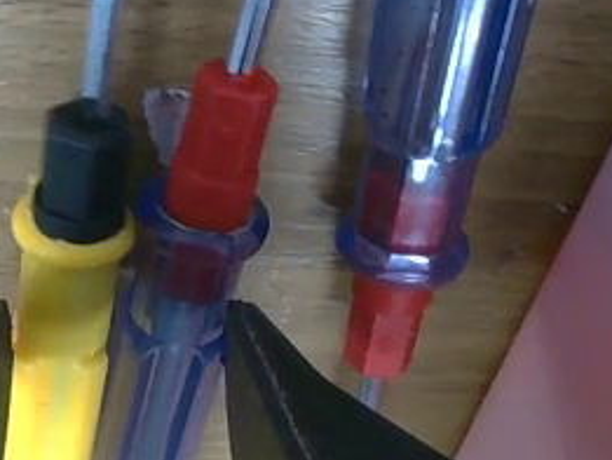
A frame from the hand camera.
- I need to know which of the surface at (594,397) and the surface at (437,80) is farther from the camera.
- the surface at (594,397)
- I'd like the distance from the camera to the surface at (430,130).
- 13.0 cm
- How much distance separates the camera from the surface at (517,177)?
- 15.8 cm
- In this image, is the surface at (254,139) over 6 cm away from the camera? Yes or no?
- yes
- camera to the surface at (306,179) distance pls
- 15.3 cm
- Depth of the surface at (578,188) from the viewer?
- 16.1 cm
